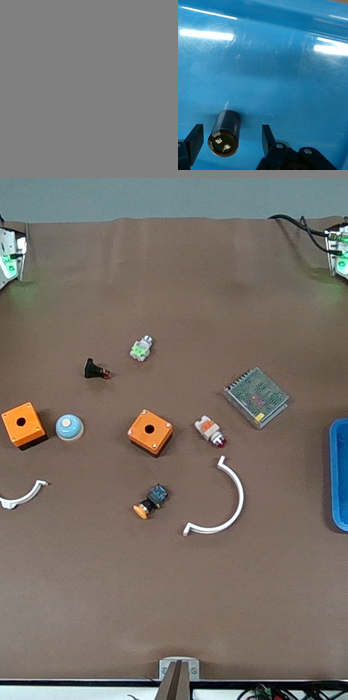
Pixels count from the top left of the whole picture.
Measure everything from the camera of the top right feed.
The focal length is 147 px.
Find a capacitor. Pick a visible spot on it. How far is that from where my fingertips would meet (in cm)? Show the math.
Where the fingertips would meet: at (232, 136), depth ≈ 16.4 cm
Capacitor: at (225, 133), depth ≈ 14.0 cm
Forward = object depth - fingertip depth = 14.0 - 16.4 = -2.4 cm
Right of the fingertips ≈ -0.5 cm
Down from the fingertips ≈ -1.2 cm
Total distance = √(forward² + right² + down²) = √((-2.4)² + (-0.5)² + (-1.2)²) = 2.7 cm
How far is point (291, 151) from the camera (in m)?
0.11
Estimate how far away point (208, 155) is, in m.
0.20
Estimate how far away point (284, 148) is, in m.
0.11
